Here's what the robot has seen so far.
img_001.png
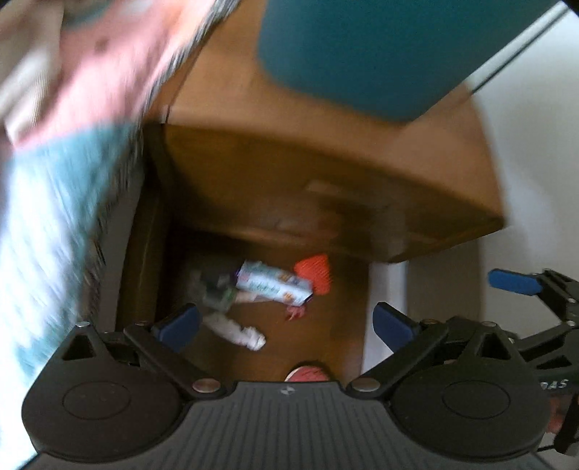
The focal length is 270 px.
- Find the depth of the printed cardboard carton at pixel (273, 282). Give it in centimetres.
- roughly 60.6 centimetres
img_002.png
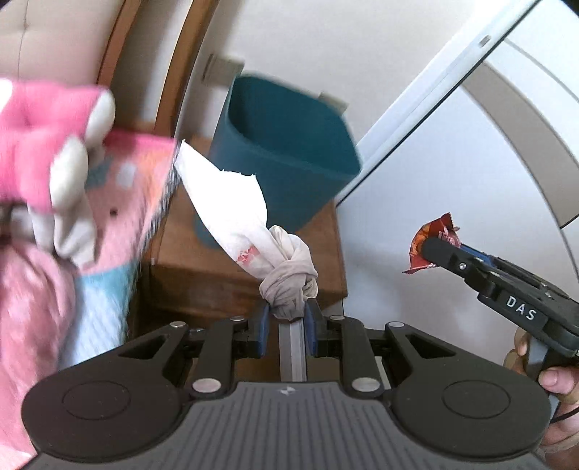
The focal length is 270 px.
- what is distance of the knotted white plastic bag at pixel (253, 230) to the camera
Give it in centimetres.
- roughly 14.1 centimetres
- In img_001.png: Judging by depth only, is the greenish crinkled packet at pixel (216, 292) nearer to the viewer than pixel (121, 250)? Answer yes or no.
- no
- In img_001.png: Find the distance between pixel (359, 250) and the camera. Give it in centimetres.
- roughly 58.7 centimetres
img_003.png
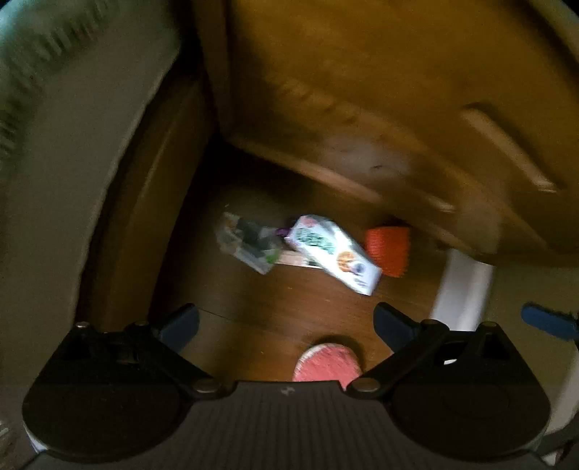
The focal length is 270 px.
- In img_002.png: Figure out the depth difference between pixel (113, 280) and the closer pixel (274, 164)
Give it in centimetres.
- roughly 7.9 centimetres
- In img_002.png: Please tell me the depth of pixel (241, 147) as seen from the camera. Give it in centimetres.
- roughly 31.4 centimetres
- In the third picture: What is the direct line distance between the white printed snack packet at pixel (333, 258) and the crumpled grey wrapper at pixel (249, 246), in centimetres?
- roughly 13.7 centimetres
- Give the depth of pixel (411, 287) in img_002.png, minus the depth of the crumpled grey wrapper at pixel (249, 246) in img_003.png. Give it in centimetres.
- 12.4 centimetres
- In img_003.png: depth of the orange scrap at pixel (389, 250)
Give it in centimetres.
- roughly 48.1 centimetres
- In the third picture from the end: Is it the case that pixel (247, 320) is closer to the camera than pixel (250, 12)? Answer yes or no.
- no
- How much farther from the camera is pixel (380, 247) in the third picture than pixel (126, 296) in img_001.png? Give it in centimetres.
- 15.6 centimetres
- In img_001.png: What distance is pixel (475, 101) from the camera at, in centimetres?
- roughly 34.3 centimetres
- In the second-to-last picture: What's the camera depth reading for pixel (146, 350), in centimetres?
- roughly 8.2 centimetres
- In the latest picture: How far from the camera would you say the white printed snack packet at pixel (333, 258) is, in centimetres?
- roughly 43.5 centimetres
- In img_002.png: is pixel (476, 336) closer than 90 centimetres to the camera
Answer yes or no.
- yes
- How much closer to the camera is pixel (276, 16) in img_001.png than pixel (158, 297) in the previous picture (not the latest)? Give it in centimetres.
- 52.0 centimetres
